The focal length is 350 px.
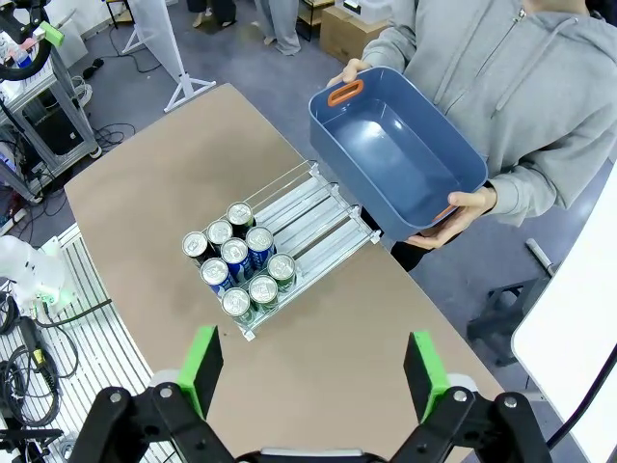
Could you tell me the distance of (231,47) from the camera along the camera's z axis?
227.0 cm

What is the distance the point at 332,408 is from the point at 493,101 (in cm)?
66.1

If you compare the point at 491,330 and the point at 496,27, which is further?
the point at 491,330

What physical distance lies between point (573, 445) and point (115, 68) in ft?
13.57

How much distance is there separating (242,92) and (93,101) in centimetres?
113.1

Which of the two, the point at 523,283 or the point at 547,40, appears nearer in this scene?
the point at 547,40

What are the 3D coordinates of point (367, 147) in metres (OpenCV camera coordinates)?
(0.112, -0.167, 0.615)

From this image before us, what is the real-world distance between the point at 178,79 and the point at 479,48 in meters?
1.95

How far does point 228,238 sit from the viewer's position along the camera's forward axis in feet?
2.10

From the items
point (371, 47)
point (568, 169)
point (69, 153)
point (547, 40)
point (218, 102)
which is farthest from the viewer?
point (69, 153)

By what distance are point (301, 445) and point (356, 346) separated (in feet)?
0.80

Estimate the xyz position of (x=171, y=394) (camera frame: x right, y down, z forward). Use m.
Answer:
(-0.042, 0.048, 0.094)

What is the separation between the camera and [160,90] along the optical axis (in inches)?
82.46

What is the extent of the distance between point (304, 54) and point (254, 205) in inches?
74.68

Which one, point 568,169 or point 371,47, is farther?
point 371,47

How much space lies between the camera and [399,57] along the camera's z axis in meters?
0.65

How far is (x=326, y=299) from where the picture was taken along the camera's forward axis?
0.75m

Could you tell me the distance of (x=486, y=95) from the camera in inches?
19.40

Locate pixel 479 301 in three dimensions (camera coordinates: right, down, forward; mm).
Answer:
(938, 342, 1703)

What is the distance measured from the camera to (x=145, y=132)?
0.90 metres

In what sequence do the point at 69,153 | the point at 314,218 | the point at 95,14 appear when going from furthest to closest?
the point at 95,14
the point at 69,153
the point at 314,218

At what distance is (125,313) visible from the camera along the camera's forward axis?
0.72 metres

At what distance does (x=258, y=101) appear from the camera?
2.07 meters
